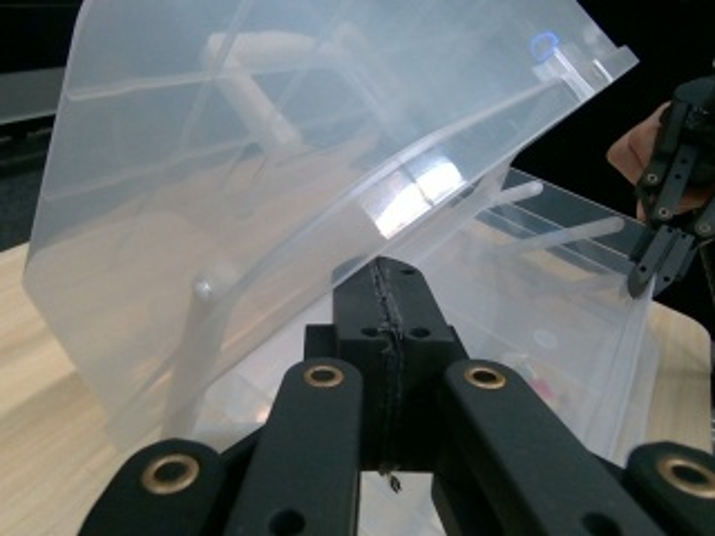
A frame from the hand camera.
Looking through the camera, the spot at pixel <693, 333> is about 22 inches away.
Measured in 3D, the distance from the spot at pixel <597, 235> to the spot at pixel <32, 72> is 72 inches.
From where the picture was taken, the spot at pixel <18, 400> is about 13 inches away.
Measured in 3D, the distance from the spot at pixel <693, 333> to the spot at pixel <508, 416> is 24 inches.
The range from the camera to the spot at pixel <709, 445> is 17 inches.
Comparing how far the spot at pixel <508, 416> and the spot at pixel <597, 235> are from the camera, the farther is the spot at pixel <597, 235>.
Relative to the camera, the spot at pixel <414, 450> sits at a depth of 3 inches.
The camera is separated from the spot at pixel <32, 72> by 60 inches.
